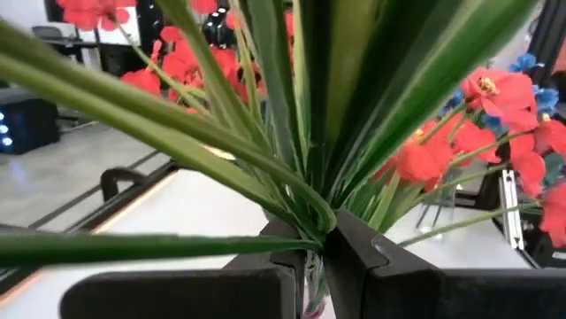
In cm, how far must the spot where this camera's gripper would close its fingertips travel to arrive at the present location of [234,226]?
43.1

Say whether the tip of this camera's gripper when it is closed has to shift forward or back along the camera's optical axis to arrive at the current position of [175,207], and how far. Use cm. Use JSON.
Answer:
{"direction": "forward", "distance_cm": 45.0}

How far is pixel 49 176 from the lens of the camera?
2.340 meters

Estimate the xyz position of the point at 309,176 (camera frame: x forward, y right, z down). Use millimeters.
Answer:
(80, 6, 4)

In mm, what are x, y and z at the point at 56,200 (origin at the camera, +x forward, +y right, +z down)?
(2040, -1655, 276)

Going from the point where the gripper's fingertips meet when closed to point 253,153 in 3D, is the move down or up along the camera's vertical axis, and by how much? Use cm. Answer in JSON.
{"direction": "up", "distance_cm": 2.1}

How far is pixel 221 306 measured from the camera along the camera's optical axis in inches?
1.43

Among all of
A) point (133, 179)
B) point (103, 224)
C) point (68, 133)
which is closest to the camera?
point (103, 224)

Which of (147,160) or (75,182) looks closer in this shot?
(75,182)

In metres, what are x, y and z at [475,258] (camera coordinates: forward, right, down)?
(0.479, 0.320, 0.162)

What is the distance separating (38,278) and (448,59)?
1.704 feet

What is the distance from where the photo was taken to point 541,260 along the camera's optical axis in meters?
0.606

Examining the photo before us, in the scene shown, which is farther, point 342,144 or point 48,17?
point 48,17

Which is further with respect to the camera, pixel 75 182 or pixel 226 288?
pixel 75 182

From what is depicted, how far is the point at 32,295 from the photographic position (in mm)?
358

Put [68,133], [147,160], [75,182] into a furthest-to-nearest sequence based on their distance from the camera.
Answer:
[68,133]
[147,160]
[75,182]

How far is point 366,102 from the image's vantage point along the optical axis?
0.066 m

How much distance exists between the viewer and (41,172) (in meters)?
2.409

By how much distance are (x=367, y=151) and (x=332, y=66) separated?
0.084 feet

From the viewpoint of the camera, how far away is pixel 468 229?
1.833 ft

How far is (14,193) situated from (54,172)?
364mm

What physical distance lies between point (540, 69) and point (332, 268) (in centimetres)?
63.7

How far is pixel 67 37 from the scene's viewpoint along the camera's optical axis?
3.310 meters

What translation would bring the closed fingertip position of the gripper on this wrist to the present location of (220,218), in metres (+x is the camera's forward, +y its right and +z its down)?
(0.427, -0.132, 0.086)

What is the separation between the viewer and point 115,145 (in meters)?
3.039

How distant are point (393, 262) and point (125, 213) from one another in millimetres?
578

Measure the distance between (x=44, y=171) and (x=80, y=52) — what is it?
1.881 m
